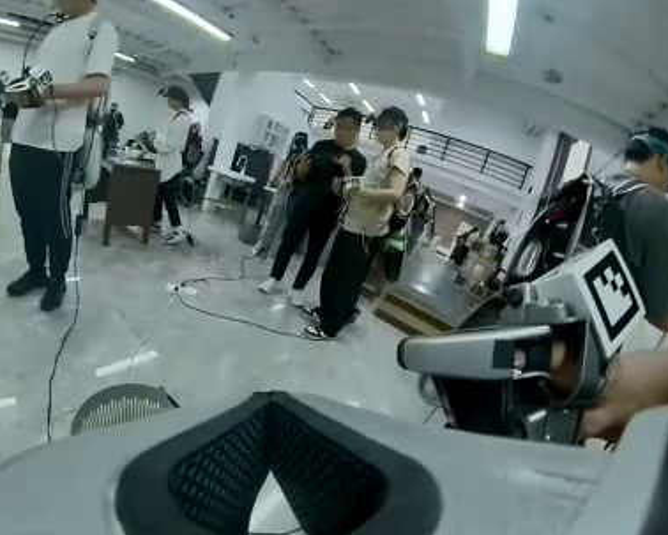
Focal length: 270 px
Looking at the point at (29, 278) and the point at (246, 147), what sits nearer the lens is the point at (29, 278).
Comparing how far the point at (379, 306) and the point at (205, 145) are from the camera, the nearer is the point at (379, 306).
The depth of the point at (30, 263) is 95 cm.
